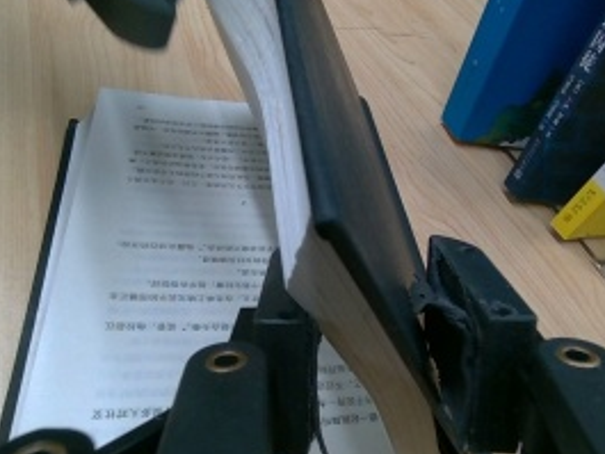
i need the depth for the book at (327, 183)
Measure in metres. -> 0.076 metres
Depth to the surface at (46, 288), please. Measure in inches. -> 7.9 inches
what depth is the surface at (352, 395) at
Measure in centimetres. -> 18.0 centimetres
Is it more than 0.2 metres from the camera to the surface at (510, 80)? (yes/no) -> Yes
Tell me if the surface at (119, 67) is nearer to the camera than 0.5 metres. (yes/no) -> Yes
